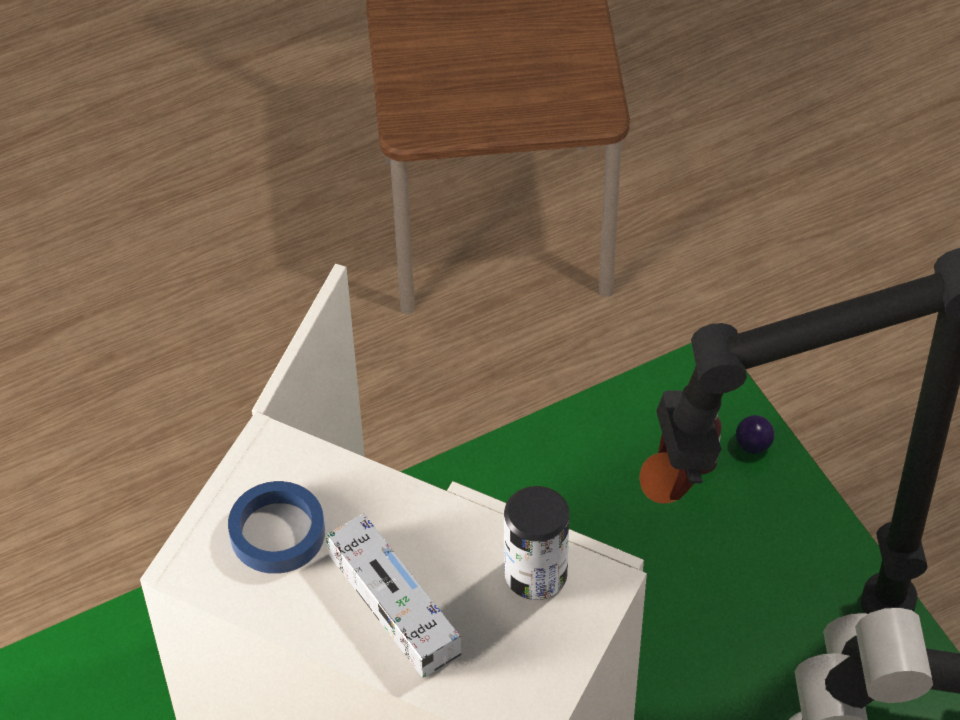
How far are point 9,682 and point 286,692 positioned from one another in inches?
32.62

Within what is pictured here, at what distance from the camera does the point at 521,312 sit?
4.226 metres

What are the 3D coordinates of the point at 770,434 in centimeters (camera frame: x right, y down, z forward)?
(42.3, 10.8, 324.7)

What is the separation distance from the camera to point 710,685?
10.010 ft

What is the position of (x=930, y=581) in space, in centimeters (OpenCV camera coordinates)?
(78.0, 38.3, 385.8)

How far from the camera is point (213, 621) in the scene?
2324 millimetres

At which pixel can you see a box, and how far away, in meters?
[394,595], 2.279 meters

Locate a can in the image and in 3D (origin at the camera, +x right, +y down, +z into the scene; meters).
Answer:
[536, 542], at (0.056, 0.182, 2.226)

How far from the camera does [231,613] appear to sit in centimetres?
231.4

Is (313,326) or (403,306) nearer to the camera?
(313,326)

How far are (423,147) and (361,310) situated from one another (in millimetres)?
479

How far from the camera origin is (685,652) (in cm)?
308.3

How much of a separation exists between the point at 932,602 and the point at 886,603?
788 mm

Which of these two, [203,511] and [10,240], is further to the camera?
[10,240]

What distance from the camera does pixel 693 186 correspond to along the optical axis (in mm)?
4411

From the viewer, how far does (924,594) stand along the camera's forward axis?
384.3 cm

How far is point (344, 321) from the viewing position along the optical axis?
2649 mm

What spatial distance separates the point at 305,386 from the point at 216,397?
1561 millimetres

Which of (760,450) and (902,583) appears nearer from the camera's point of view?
(902,583)
